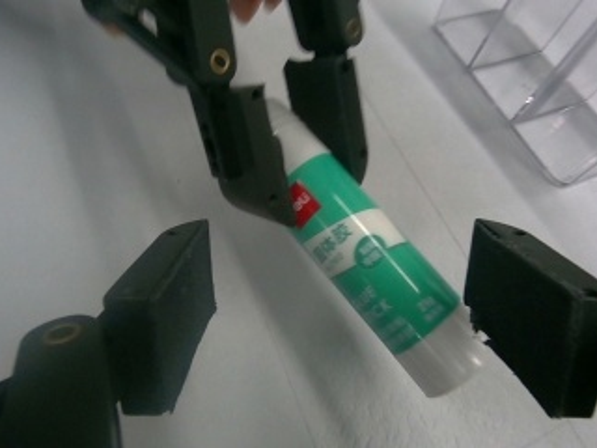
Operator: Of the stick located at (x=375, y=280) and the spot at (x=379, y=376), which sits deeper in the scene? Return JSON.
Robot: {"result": "spot at (x=379, y=376)"}
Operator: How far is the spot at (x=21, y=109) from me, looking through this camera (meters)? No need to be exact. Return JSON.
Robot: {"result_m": 0.19}
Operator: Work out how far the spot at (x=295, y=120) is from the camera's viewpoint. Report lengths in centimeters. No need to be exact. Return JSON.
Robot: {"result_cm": 12}
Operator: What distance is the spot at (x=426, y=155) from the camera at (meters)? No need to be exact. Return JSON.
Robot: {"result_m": 0.20}
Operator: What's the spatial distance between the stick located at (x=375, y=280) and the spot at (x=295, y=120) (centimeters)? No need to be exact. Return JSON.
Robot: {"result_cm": 5}
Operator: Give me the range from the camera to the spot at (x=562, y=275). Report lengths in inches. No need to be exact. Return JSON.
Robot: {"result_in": 3}
